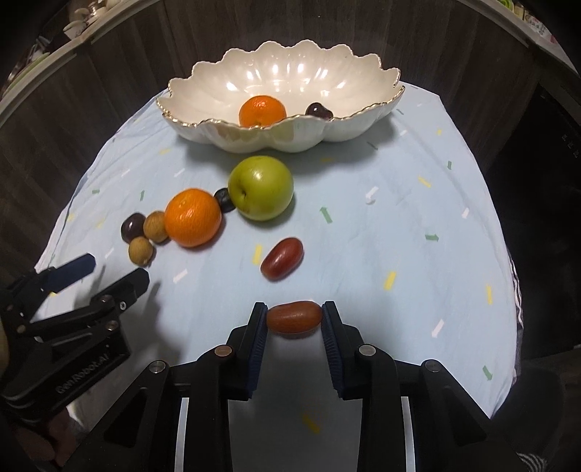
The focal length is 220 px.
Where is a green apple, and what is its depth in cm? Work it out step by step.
Location: (261, 187)
Endpoints: (235, 206), (287, 167)
Span in pixels = √((287 − 235)² + (206 − 167)²) = 65 px
True span ≈ 4.6 cm
Depth = focal length × true span / span in pixels = 220 × 4.6 / 65 = 15.6 cm
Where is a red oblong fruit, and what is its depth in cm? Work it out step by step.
Location: (285, 256)
Endpoints: (264, 275), (301, 242)
Span in pixels = √((301 − 264)² + (275 − 242)²) = 50 px
True span ≈ 3.2 cm
Depth = focal length × true span / span in pixels = 220 × 3.2 / 50 = 14.1 cm
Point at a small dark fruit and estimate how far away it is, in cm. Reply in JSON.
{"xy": [220, 195], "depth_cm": 17.3}
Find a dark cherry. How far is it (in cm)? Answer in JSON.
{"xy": [315, 109], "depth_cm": 20.0}
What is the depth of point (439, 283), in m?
0.141
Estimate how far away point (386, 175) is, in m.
0.188
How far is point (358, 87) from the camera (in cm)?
23.5
